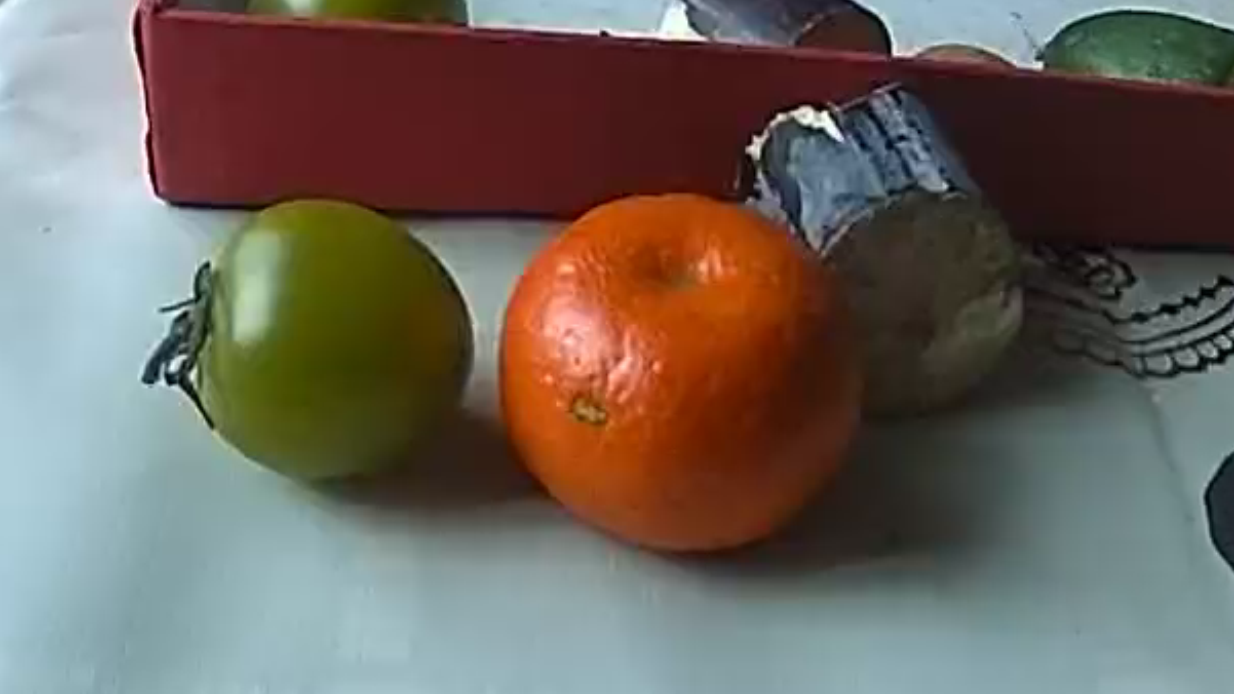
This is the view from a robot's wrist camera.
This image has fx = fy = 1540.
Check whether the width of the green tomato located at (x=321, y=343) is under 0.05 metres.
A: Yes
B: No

A

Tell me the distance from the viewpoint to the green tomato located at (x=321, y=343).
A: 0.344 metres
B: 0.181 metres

B

